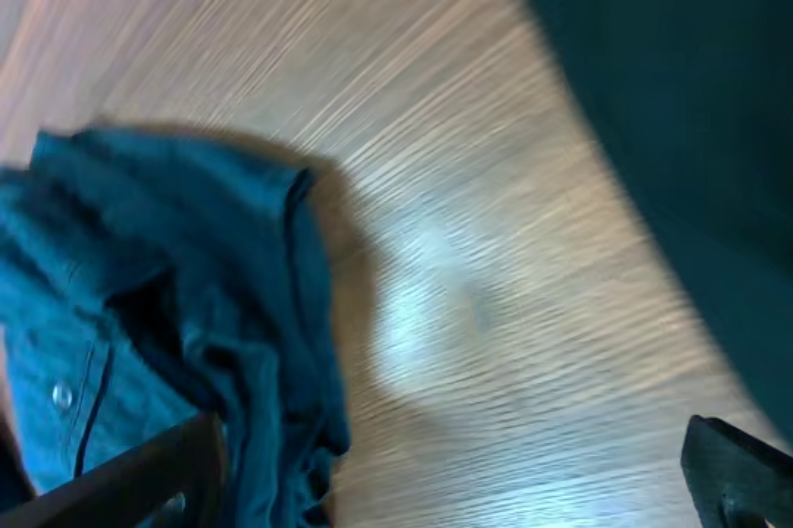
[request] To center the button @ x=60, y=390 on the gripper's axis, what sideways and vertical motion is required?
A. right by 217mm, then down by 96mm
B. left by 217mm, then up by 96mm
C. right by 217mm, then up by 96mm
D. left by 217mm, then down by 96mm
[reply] D
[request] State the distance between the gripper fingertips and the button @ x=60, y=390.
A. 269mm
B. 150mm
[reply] A
